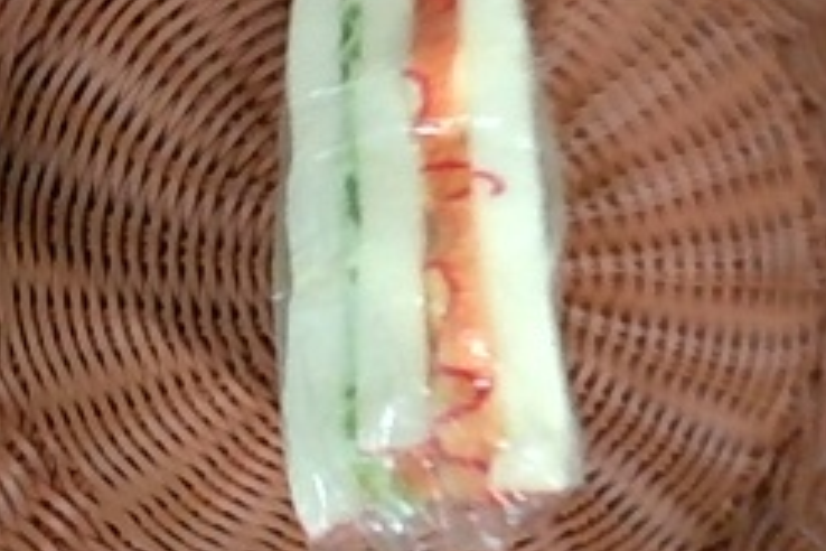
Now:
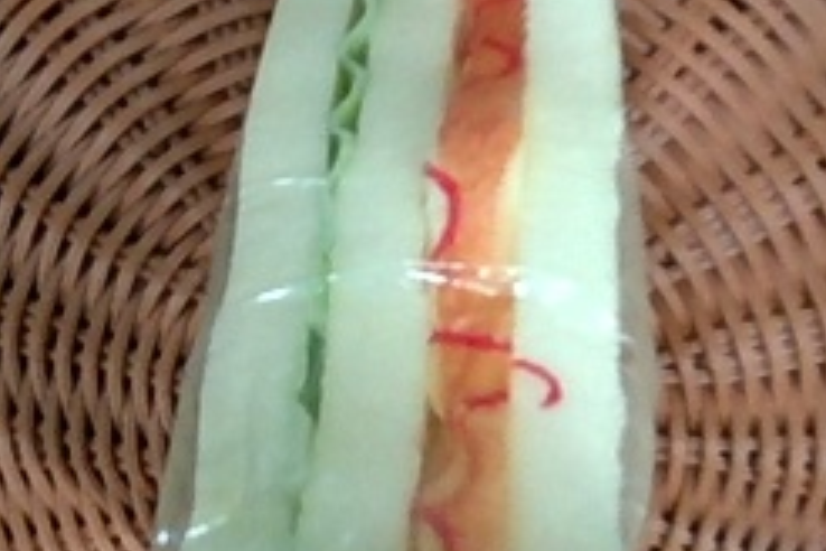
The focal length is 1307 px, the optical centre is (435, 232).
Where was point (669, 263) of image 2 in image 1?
[580, 134]
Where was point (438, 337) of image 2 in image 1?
[426, 168]
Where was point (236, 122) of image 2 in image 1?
[274, 74]
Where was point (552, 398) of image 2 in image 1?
[498, 190]
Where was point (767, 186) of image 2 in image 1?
[640, 73]
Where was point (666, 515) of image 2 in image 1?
[604, 312]
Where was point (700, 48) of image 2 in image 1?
out of view
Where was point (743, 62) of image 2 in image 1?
out of view
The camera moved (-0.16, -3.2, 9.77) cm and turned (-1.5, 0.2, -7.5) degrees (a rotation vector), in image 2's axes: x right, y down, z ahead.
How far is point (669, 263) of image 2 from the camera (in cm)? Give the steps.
Same point in image 1: (580, 134)
Lens distortion: small
With the camera's turn undone = (580, 134) rotated by (1.5, -0.2, 7.5) degrees = (590, 119)
Parallax in y = 119 - 263 = -144 px
Pixels from centre = 119 - 232 = -113 px
Depth = (focal length · move down - pixels from centre · move ahead) / parallax = (1307 · (-3.2) - (-113) · 9.77) / (-144) = (-4182.4 - (-1104.01)) / (-144) = -3078.39 / (-144) = 21.4 cm
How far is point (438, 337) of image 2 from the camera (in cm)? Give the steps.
Same point in image 1: (426, 168)
Lens distortion: small
With the camera's turn undone = (426, 168) rotated by (1.5, -0.2, 7.5) degrees = (432, 133)
Parallax in y = 133 - 337 = -204 px
Pixels from centre = 133 - 232 = -99 px
Depth = (focal length · move down - pixels from centre · move ahead) / parallax = (1307 · (-3.2) - (-99) · 9.77) / (-204) = (-4182.4 - (-967.23)) / (-204) = -3215.17 / (-204) = 15.8 cm
